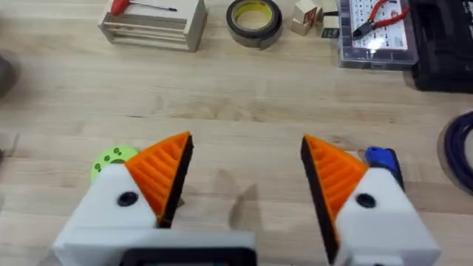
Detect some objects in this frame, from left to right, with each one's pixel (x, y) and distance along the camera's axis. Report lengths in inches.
1. green disc: [116, 154], 17.8 in
2. wooden box: [182, 29], 20.2 in
3. black tape roll: [264, 38], 20.5 in
4. small wooden block: [296, 26], 21.1 in
5. small wooden block: [318, 15], 21.2 in
6. small wooden block: [331, 29], 20.5 in
7. red pliers: [369, 25], 19.4 in
8. clear plastic organizer box: [392, 46], 19.0 in
9. black plastic case: [443, 29], 18.3 in
10. dark blue cable coil: [457, 132], 17.5 in

